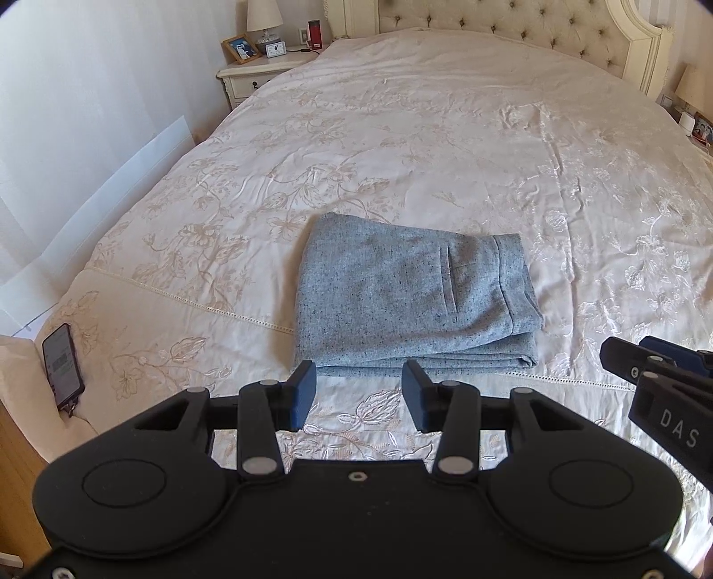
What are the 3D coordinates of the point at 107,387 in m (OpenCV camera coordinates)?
(-0.369, 0.141, 0.366)

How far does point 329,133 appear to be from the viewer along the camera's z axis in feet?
2.306

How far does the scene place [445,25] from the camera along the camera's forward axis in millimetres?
1233

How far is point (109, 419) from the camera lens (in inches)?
13.27

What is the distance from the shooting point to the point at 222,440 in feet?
1.032

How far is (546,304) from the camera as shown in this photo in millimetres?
416

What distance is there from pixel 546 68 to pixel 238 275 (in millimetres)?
1392

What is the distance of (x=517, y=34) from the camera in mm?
1142

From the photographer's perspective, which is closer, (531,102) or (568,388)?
(568,388)

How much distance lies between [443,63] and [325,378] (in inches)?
48.65

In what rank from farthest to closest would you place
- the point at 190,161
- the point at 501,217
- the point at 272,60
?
1. the point at 272,60
2. the point at 190,161
3. the point at 501,217

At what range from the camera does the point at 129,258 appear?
0.511 m

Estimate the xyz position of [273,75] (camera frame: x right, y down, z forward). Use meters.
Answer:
(-0.447, -1.105, 1.403)

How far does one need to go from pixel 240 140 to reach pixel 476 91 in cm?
73.3

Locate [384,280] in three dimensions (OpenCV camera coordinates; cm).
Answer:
(3.0, -1.3, 42.0)

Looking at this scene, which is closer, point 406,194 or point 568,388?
point 568,388

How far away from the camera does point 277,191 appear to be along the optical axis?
58.2cm

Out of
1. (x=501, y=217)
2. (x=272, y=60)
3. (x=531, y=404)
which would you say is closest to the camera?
(x=531, y=404)

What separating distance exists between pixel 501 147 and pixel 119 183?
4.628 feet

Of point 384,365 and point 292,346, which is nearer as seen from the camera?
point 384,365

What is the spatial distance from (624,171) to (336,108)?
0.788m

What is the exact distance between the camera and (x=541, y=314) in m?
0.377

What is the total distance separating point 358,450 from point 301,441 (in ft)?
0.209
